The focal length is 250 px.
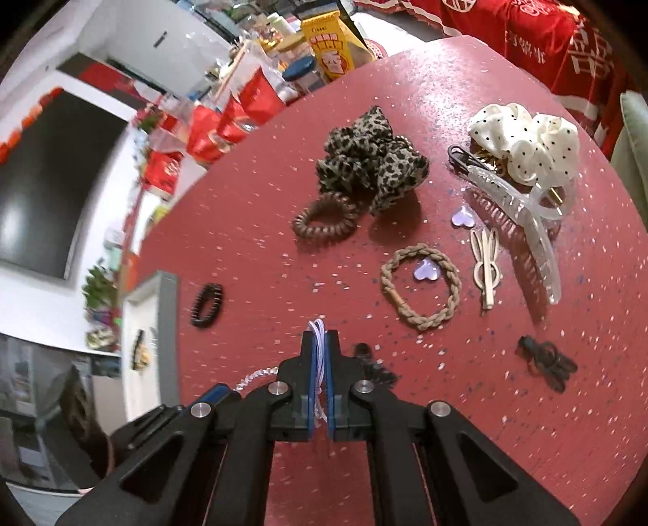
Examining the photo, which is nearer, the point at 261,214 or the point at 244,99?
the point at 261,214

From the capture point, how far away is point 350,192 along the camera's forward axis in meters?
0.20

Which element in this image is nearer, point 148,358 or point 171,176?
point 148,358

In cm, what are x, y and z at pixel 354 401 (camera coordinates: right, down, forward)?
(1.2, 4.1, 7.3)

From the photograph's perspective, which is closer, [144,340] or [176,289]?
[176,289]

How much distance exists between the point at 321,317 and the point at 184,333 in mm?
216

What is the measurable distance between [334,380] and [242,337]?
0.578 ft

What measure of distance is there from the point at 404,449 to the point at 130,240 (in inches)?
79.96

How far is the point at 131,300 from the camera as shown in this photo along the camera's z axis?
0.40 metres

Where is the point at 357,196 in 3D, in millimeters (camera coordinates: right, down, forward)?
(34, -67, 201)

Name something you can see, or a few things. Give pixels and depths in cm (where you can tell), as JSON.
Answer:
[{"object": "braided tan tie", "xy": [421, 285]}, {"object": "thin lilac string bracelet", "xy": [319, 328]}, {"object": "brown coil tie", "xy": [326, 220]}, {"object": "leopard scrunchie", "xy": [368, 161], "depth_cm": 16.8}, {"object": "dotted white scrunchie", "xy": [526, 141]}]

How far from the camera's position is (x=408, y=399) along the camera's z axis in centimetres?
14.5

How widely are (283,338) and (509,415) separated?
0.19 meters

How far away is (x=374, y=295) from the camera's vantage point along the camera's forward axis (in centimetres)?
17.7

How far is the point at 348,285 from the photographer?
190 millimetres

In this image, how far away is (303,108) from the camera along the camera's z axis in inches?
11.00

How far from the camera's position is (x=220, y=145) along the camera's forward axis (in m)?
0.55

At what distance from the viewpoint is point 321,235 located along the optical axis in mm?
200
